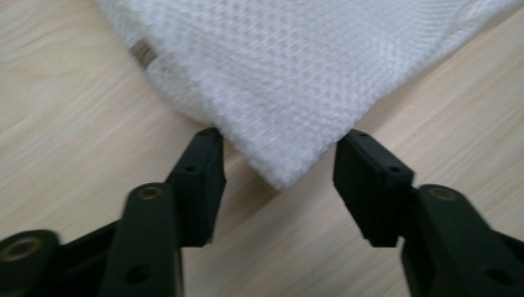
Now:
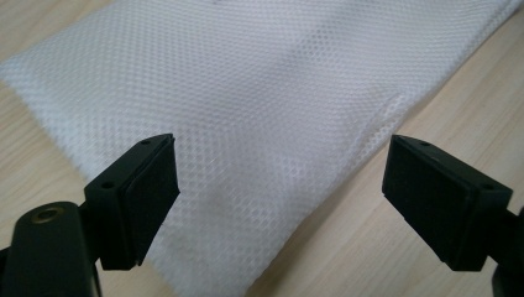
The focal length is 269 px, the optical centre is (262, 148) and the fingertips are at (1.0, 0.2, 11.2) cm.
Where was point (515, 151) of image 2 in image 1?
out of view
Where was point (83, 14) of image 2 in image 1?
out of view
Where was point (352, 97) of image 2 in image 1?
out of view
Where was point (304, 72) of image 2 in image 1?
out of view
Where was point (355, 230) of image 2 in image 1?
[402, 140]
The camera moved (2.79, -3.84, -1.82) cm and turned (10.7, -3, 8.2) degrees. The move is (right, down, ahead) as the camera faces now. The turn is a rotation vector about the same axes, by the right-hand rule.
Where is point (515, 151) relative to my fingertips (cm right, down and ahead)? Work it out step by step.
Same point in image 1: out of view, so can't triangulate
Depth: about 17.1 cm
Right of the camera: about 16.3 cm
Down from the camera: about 0.2 cm
From the fingertips = (right, down, depth) - fingertips = (16.3, 0.2, 17.1) - (1.0, 0.2, 11.2) = (15.3, 0.0, 5.9) cm
Between the fingers? no
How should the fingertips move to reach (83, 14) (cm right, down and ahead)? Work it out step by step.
Same point in image 1: out of view, so can't triangulate
Depth: about 20.2 cm
Right of the camera: about -13.6 cm
Down from the camera: about -10.2 cm
From the fingertips = (right, down, depth) - fingertips = (-13.6, -10.2, 20.2) - (1.0, 0.2, 11.2) = (-14.6, -10.4, 9.0) cm
Between the fingers? no
